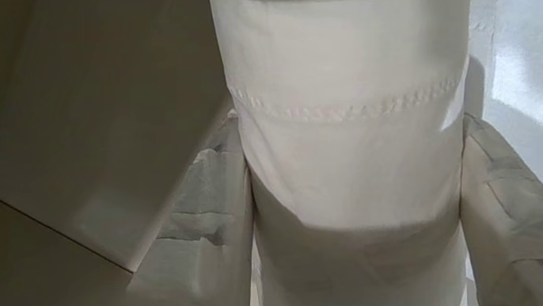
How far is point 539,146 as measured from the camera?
140 millimetres

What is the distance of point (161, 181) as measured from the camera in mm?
172

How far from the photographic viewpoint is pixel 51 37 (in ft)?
0.505

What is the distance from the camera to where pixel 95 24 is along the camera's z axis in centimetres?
14.9

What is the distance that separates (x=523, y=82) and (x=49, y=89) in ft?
0.454

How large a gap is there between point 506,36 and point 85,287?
0.151 metres

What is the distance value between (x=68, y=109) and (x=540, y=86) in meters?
0.138

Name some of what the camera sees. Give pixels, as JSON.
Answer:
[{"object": "toilet-paper roll", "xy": [350, 135]}]

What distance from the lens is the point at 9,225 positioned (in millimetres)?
179

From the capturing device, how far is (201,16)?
14.2cm

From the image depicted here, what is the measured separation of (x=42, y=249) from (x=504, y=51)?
157 millimetres

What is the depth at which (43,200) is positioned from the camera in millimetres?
184

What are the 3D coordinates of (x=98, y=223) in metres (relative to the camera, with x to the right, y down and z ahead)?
(-0.061, 0.025, 0.185)

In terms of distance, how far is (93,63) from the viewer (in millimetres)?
155

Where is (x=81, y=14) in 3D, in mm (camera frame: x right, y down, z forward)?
(-53, -39, 149)
